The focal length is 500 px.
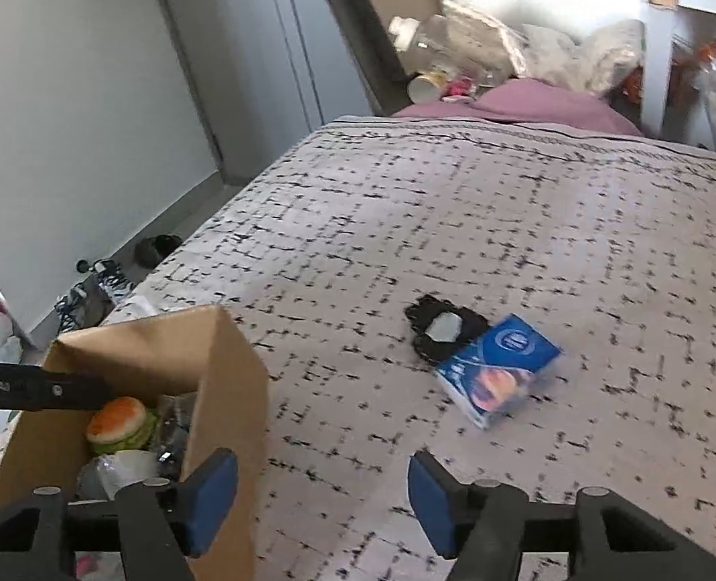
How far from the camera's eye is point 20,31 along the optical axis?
3.273 ft

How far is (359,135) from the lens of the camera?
0.701m

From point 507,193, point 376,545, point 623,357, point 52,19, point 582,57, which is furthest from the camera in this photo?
point 52,19

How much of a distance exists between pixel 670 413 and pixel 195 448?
0.294 metres

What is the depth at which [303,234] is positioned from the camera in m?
0.540

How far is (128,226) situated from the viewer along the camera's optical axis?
4.888 ft

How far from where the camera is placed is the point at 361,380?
37.1 cm

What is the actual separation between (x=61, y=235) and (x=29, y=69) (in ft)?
1.662

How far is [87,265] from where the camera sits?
134.0cm

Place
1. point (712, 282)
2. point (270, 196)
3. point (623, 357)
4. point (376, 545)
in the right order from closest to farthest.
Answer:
point (376, 545)
point (623, 357)
point (712, 282)
point (270, 196)

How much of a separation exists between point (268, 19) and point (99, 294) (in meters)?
0.935

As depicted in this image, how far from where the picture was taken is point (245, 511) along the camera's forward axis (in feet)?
0.896

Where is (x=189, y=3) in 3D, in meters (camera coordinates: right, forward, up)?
(-0.514, 1.349, 0.939)

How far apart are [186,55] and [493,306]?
1548 millimetres

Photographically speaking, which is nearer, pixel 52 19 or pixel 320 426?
pixel 320 426

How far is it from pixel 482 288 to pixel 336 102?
3.649 ft

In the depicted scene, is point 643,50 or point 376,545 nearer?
point 376,545

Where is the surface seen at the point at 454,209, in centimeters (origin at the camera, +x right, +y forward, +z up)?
(10.3, 52.2, 8.7)

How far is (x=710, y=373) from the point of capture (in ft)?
0.949

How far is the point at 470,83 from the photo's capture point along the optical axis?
868mm

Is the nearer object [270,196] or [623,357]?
[623,357]

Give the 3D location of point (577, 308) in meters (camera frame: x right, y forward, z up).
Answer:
(0.172, 0.366, -0.011)

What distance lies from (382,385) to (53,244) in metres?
1.287
